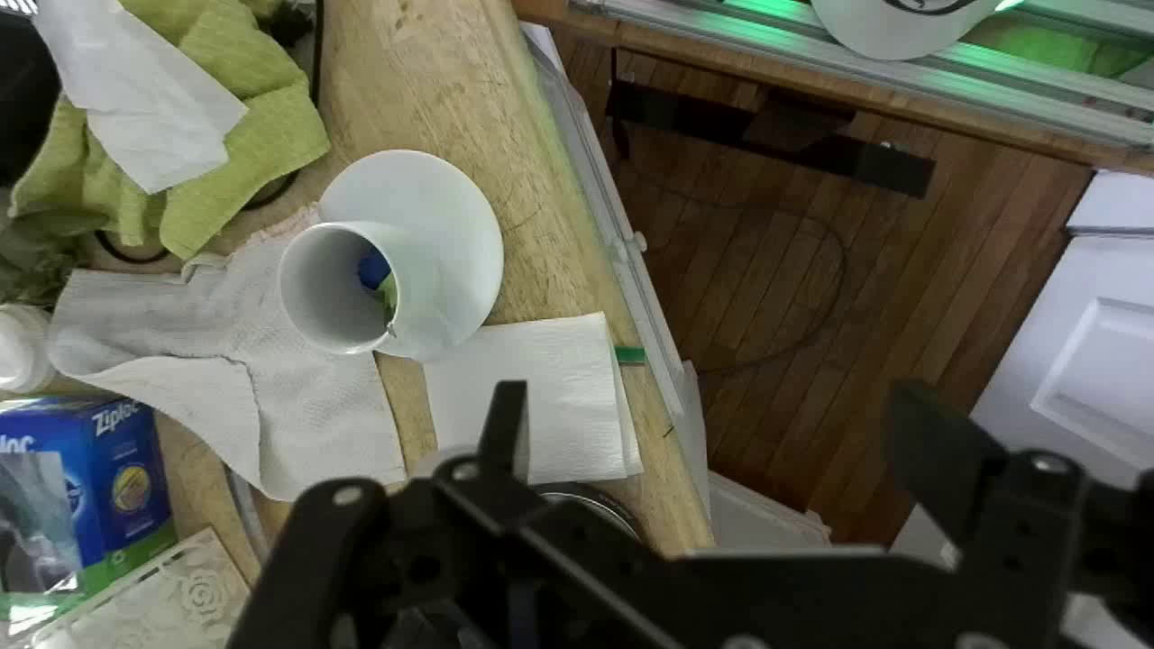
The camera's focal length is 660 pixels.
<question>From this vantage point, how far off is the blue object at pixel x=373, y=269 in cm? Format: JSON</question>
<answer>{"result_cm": 53.2}</answer>
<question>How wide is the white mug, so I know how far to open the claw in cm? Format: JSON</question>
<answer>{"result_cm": 12.3}</answer>
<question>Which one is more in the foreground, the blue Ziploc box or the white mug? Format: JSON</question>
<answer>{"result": "white mug"}</answer>
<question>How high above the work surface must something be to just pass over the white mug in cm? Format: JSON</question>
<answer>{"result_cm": 11.6}</answer>
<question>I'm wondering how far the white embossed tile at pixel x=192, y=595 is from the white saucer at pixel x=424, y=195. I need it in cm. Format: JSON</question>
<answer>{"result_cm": 41.4}</answer>
